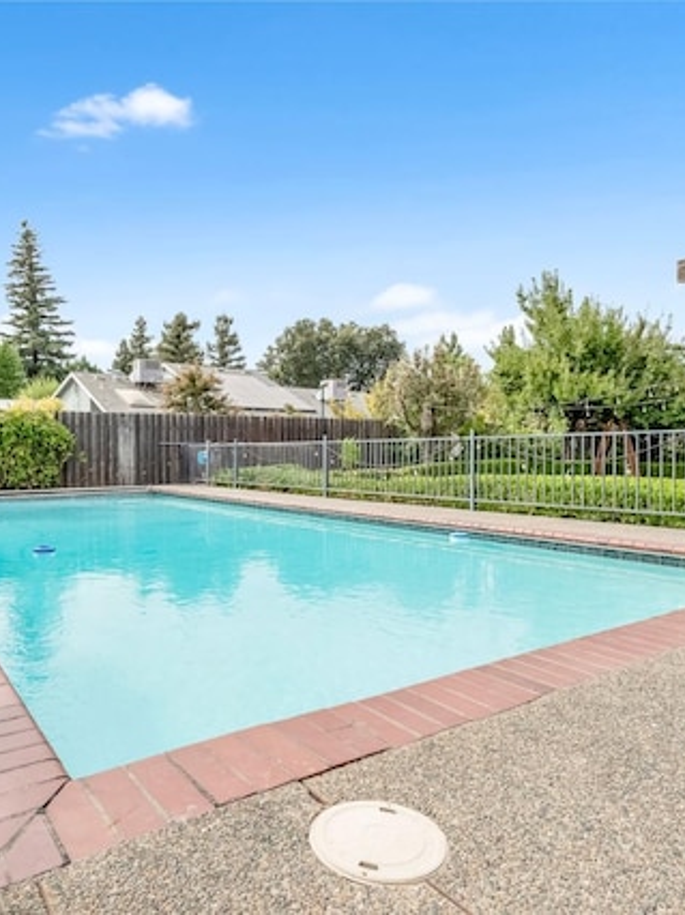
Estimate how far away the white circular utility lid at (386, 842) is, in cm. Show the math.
Edge pixels: (309, 844), (449, 844)
True size ≈ 34.4 cm
Apparent size = 449 − 309 = 140 px
Focal length ≈ 700 px
Distance from the camera = focal length × true size ÷ apparent size = 700 × 34.4 ÷ 140 = 172.0 cm
